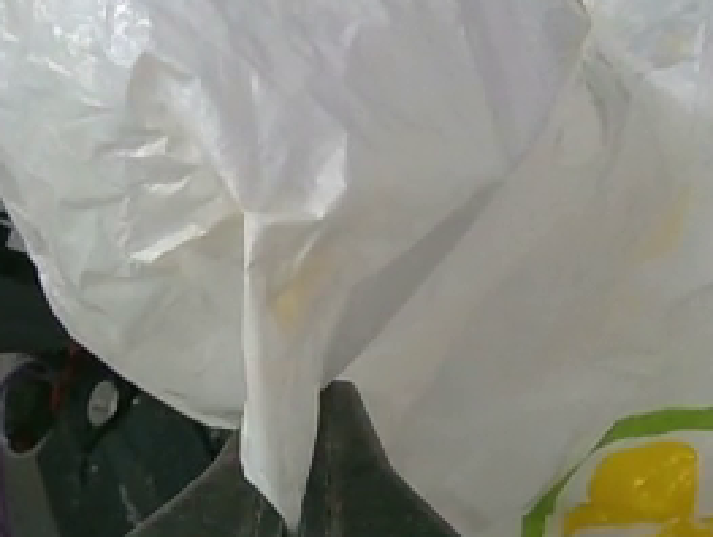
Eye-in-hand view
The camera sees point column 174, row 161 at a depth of 12 centimeters.
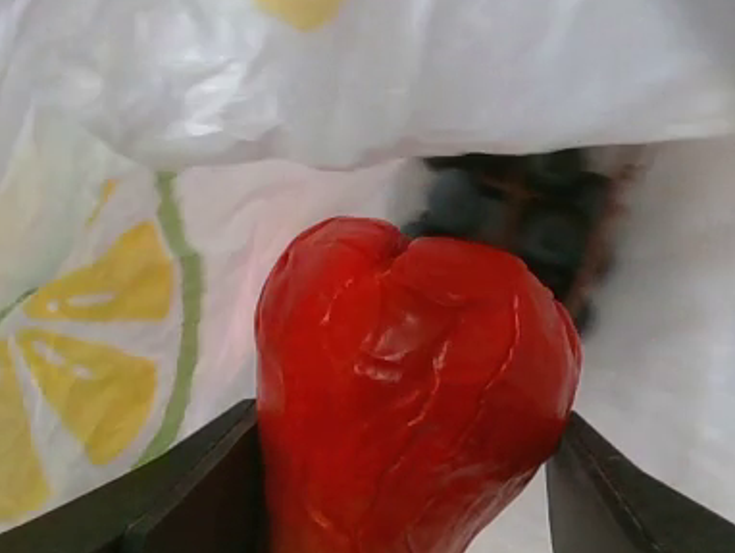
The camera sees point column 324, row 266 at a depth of 12 centimeters.
